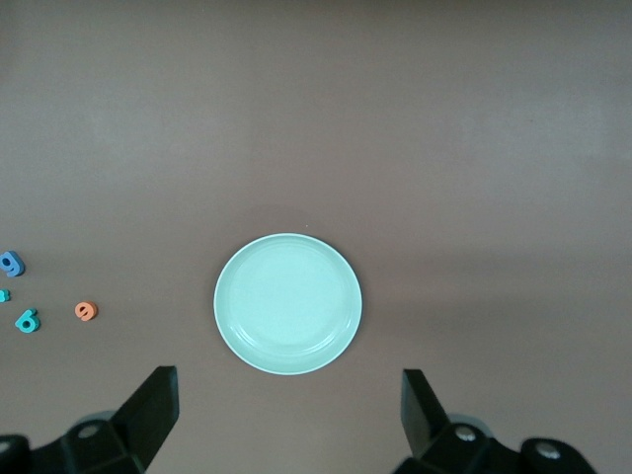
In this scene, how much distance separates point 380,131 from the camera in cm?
50.6

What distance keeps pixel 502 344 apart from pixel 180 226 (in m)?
0.487

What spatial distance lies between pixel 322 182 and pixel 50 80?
376mm

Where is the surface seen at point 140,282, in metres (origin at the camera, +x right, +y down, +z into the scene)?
(-0.248, 0.062, 0.532)

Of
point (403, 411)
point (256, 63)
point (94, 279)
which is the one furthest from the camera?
point (94, 279)

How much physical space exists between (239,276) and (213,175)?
0.142m

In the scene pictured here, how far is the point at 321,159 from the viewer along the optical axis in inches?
20.08

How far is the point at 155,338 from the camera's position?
54.5cm

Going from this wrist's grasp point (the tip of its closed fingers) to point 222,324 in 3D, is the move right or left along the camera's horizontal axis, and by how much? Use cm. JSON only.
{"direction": "left", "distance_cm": 12.0}

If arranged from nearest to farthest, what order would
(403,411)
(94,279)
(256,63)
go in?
(403,411)
(256,63)
(94,279)

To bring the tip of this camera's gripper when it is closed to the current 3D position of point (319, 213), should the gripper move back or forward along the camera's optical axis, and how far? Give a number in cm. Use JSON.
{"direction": "forward", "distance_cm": 35.7}

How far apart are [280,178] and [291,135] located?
58mm

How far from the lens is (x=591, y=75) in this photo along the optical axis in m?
0.499

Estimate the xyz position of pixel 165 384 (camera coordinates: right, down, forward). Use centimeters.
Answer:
(-5.5, 5.3, 13.6)

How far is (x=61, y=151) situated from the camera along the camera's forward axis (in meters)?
0.503

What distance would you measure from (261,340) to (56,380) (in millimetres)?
308

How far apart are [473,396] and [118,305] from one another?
533mm

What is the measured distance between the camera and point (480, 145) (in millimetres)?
510

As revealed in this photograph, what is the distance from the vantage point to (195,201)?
51.6cm

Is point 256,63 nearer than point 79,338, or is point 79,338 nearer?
point 256,63

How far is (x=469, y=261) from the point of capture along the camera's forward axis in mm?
534

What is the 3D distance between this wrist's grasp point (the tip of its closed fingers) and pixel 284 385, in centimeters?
42.6

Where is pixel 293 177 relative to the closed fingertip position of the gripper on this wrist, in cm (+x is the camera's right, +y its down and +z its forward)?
(-2.2, -14.2, 34.9)

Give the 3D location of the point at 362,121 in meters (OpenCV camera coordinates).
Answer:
(0.059, -0.154, 0.503)

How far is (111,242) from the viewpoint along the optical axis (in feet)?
1.714

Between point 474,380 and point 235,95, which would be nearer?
point 235,95

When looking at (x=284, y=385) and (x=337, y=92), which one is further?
(x=284, y=385)
